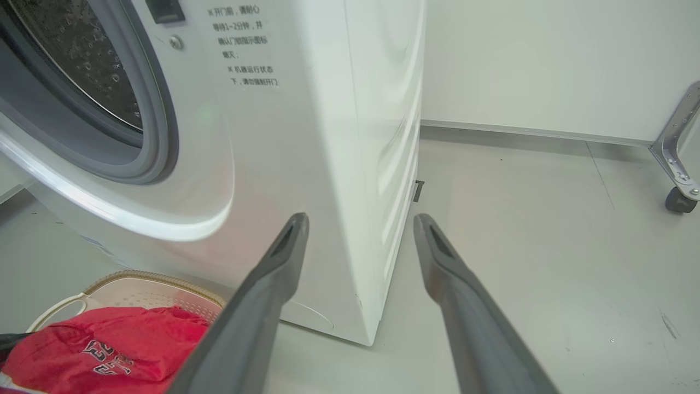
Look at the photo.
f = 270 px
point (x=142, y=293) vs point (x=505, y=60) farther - Point (x=505, y=60).
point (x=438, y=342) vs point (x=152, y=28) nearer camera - Point (x=152, y=28).
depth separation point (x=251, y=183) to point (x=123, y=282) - 8 inches.
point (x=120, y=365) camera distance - 11 inches.
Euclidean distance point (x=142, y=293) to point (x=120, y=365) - 7 inches.
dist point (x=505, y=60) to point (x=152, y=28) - 28 inches.
